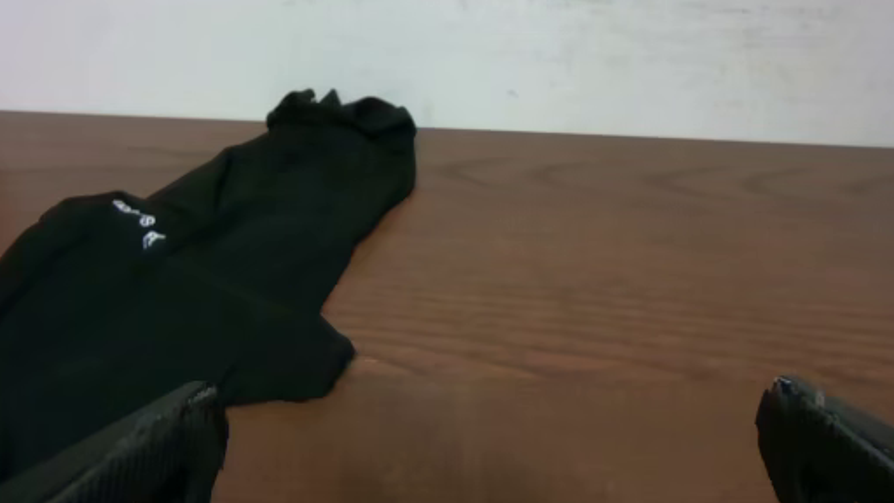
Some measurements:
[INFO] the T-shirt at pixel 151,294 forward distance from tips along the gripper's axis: 21.2 cm
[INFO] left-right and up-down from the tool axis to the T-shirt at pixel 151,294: Left by 20.8 cm; down by 12.5 cm
